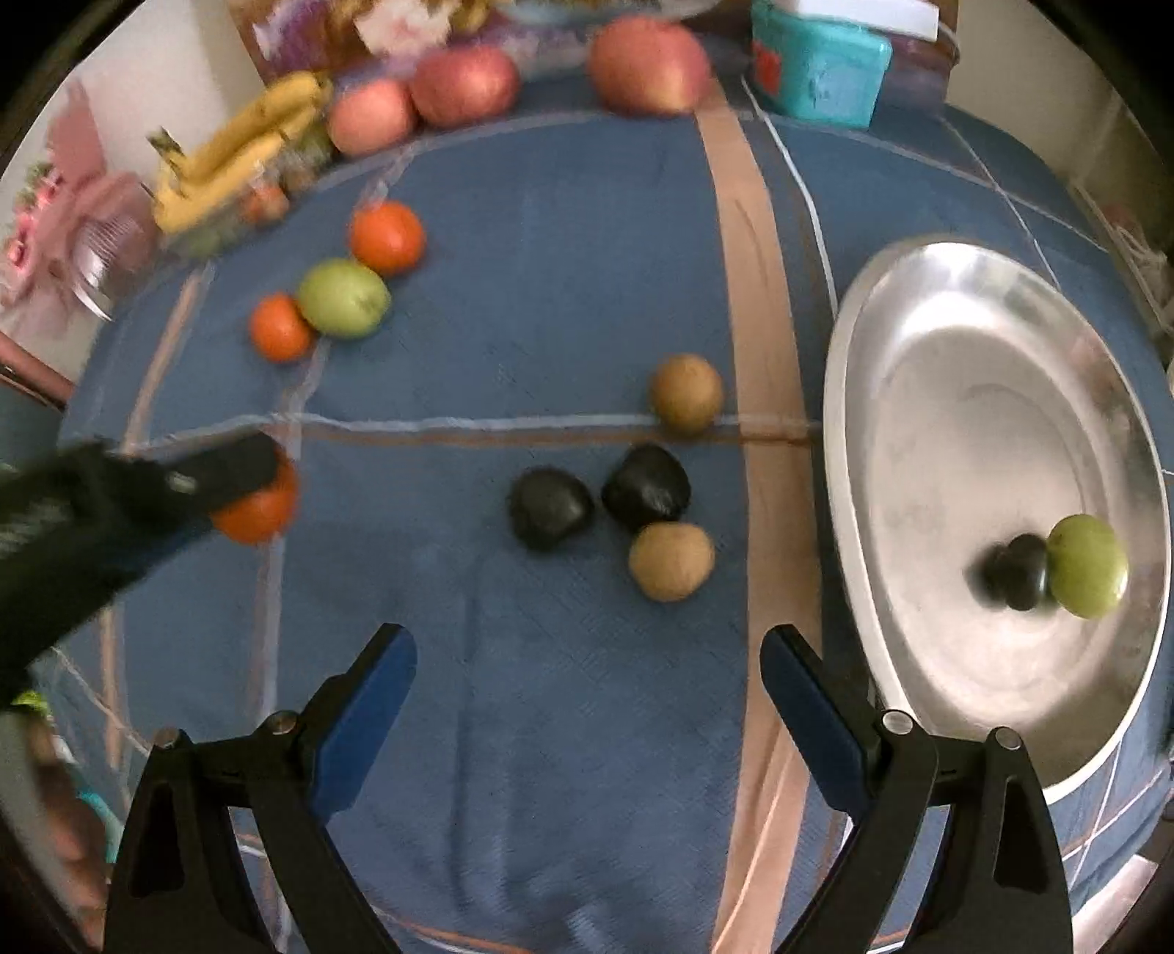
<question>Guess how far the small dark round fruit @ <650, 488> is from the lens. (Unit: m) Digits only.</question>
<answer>0.130</answer>
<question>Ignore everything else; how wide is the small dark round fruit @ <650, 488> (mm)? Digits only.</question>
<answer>23</answer>
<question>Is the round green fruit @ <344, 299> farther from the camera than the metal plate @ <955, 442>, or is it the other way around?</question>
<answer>round green fruit</answer>
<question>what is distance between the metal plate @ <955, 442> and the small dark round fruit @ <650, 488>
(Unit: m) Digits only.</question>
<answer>0.128</answer>
